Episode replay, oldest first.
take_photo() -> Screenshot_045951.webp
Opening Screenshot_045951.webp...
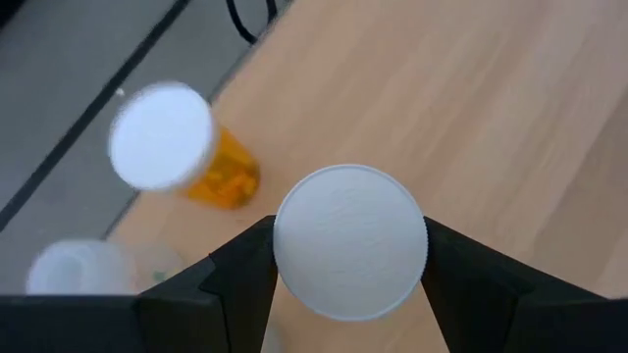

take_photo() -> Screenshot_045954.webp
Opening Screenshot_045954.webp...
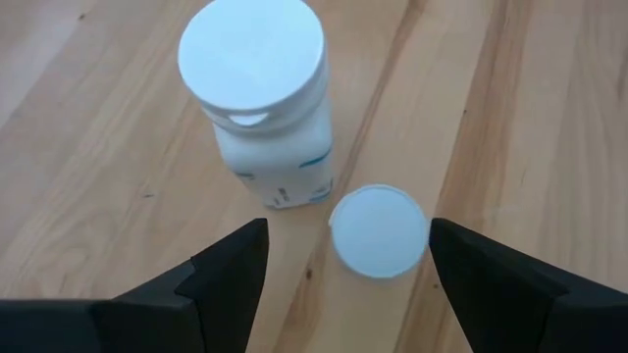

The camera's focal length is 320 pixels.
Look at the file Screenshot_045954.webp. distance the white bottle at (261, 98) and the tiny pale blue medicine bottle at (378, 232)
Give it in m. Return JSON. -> {"result_m": 0.046}
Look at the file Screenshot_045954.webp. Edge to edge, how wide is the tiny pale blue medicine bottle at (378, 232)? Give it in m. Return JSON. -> {"result_m": 0.027}
